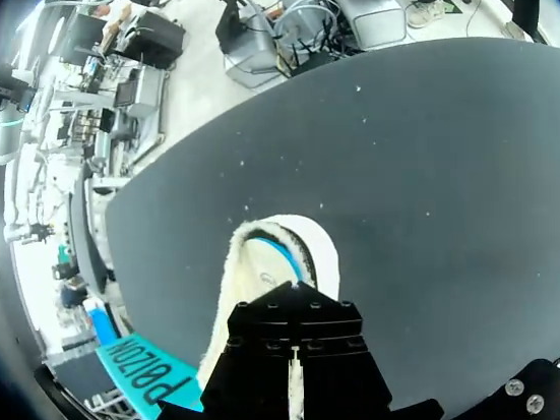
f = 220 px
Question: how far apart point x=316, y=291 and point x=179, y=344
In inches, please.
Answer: I get 14.2 inches.

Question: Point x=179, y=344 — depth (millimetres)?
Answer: Point x=179, y=344 sits about 310 millimetres away.

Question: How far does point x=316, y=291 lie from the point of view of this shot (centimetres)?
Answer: Around 10.0 centimetres.

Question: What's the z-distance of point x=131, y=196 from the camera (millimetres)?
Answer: Close to 348 millimetres.

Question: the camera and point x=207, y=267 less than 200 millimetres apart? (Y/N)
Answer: N

